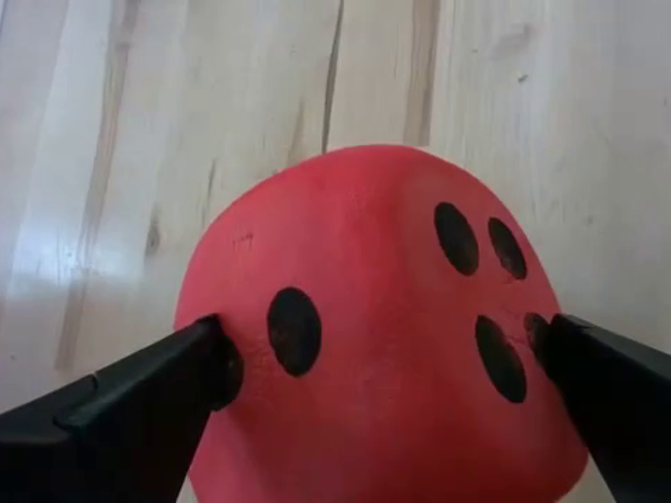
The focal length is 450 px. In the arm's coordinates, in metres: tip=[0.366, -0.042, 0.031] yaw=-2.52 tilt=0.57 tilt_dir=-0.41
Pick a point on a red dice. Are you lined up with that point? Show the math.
Red dice: at (366, 274)
Spot straight below the gripper: (389, 334)
Error right in the image: about 0.001 m
Error up in the image: about 0.013 m
Image right, in the arm's axes = (cos(yaw), sin(yaw)) = (cos(-2.52), sin(-2.52)) = (-0.813, -0.582)
Image up, in the arm's axes = (-sin(yaw), cos(yaw)) = (0.582, -0.813)
Move = error right * image right + error up * image up = 0.001 * (-0.813, -0.582) + 0.013 * (0.582, -0.813) = (0.007, -0.011) m
Target = tip + move = (0.366, -0.042) + (0.007, -0.011) = (0.373, -0.053) m
Distance to move = sqrt(0.007^2 + (-0.011)^2) = 0.013 m
Lined up (within 0.02 m)? 0.013 < 0.02, so yes
